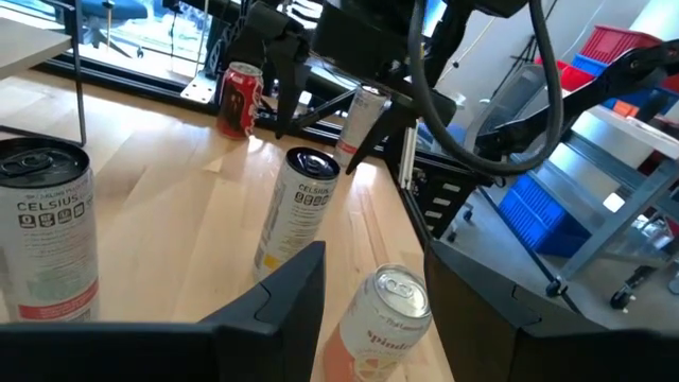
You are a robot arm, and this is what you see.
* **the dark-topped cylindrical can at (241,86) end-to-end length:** 5.1 inches
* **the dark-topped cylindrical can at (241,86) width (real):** 2.4 inches
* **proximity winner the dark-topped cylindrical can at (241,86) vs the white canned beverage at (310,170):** The white canned beverage
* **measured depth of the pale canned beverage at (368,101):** 24.0 inches
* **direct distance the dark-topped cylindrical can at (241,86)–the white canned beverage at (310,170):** 13.0 inches
